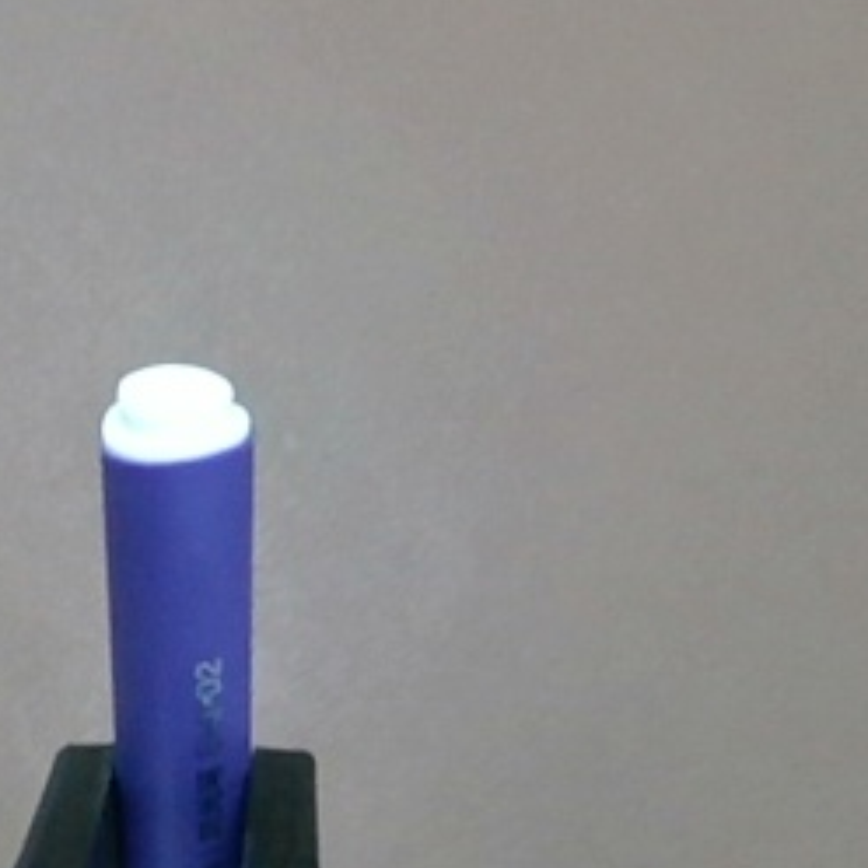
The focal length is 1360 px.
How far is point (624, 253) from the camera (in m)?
0.371
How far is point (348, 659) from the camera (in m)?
0.312
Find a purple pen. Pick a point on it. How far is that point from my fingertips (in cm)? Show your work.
Where the fingertips would meet: pixel (181, 836), depth: about 16.4 cm
Purple pen: pixel (173, 432), depth: about 13.4 cm
Forward = object depth - fingertip depth = 13.4 - 16.4 = -3.0 cm
Right of the fingertips: about 0.1 cm
Down from the fingertips: about -5.2 cm
Total distance = sqrt(forward^2 + right^2 + down^2) = sqrt((-3.0)^2 + 0.1^2 + (-5.2)^2) = 6.0 cm
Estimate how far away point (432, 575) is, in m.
0.323
